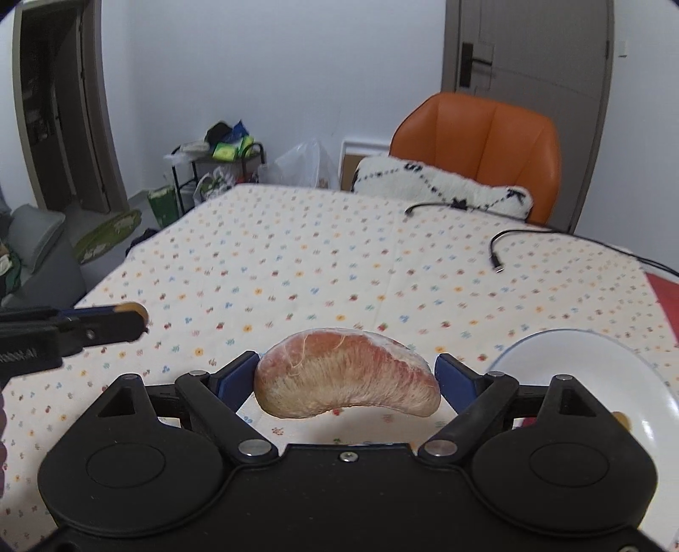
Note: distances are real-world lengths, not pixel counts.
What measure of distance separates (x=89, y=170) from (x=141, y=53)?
110.7 cm

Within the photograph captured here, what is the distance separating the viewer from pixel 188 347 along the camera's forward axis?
0.238 metres

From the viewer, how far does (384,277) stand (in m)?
0.315

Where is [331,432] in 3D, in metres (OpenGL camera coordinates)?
(-0.011, -0.096, -0.187)

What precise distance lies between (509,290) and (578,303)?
0.287ft

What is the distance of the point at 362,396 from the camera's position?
0.116m

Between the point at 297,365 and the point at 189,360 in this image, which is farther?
the point at 189,360

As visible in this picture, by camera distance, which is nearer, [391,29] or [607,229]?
[607,229]

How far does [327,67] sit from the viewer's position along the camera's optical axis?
4.473ft

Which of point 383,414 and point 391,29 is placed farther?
point 391,29

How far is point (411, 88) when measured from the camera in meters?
1.323

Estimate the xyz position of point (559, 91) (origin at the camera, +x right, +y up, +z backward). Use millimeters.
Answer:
(1003, 903, -1062)

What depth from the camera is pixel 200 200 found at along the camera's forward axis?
1.620m

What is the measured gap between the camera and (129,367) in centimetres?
21.5

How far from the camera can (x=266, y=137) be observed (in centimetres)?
169.1

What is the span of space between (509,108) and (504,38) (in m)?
0.786

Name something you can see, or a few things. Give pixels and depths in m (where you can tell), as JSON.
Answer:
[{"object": "orange padded chair", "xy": [480, 140], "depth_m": 0.732}, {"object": "fluffy white cushion", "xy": [441, 187], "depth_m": 0.722}, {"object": "black wire rack", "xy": [221, 170]}]

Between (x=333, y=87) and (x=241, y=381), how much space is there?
167.3cm
